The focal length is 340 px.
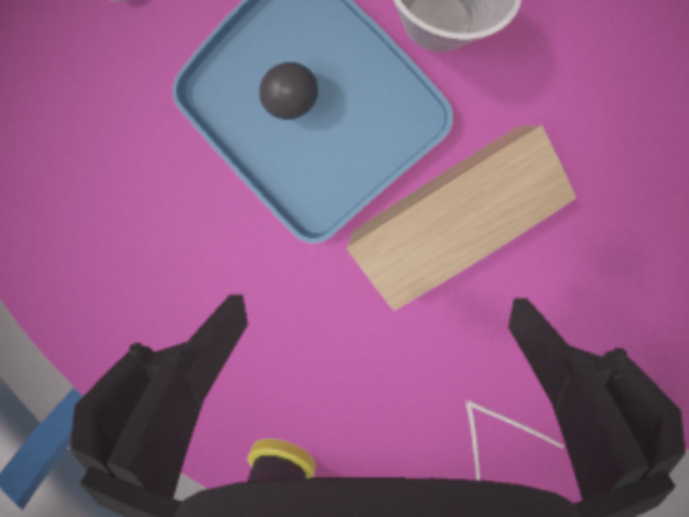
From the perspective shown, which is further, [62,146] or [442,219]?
[62,146]

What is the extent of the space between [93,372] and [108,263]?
22.3 cm

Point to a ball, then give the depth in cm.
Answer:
(288,90), 20.1 cm

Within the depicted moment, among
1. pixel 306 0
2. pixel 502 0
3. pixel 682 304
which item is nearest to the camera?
pixel 502 0

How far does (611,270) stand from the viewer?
0.839 ft

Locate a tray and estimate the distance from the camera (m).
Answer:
[346, 119], 0.243 m

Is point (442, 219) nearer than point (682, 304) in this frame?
Yes

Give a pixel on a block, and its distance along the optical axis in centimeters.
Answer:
(462, 215), 21.8 centimeters

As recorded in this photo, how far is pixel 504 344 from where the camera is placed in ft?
0.980

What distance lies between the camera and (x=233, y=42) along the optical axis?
9.04 inches

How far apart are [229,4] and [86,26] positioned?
0.191 m

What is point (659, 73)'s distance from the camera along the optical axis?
17.9 centimetres

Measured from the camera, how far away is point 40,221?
328mm

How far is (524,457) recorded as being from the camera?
0.362 metres

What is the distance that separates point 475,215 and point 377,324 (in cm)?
14.0

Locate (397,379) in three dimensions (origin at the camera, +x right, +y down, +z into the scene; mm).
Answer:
(51, 123, 328)

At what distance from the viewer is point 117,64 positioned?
0.813 ft

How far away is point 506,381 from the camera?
0.315 m

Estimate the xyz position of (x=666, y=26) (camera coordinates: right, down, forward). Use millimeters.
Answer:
(292, -221, 158)

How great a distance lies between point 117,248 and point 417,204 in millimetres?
317
